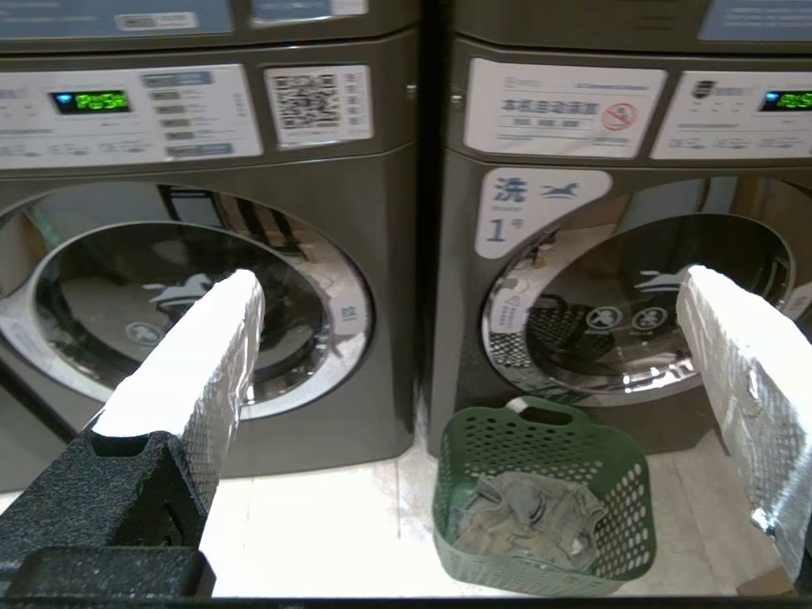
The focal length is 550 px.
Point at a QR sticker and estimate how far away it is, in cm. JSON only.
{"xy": [321, 104], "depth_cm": 57.8}
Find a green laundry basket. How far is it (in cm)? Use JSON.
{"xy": [578, 451], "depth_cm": 111.5}
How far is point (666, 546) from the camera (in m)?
1.201
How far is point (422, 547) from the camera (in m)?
1.186
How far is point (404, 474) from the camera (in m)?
1.288
